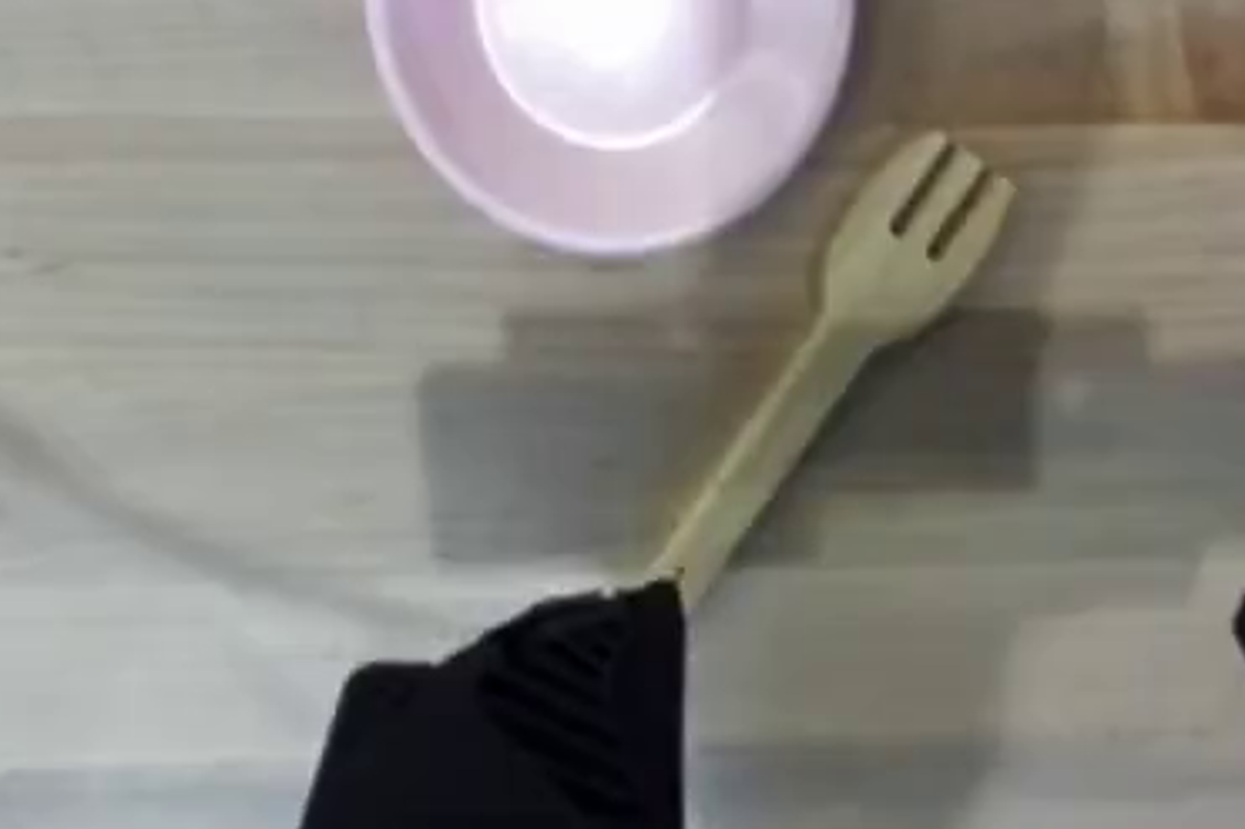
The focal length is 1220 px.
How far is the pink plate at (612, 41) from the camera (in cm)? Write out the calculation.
Real size: about 7.6 cm
Edge pixels: (384, 82), (837, 82)
Apparent size = 837 - 384 = 453 px
Distance = focal length * real size / apparent size = 1220 * 7.6 / 453 = 20.5 cm
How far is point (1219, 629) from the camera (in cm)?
27.8
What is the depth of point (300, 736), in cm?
27.3
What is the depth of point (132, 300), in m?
0.227
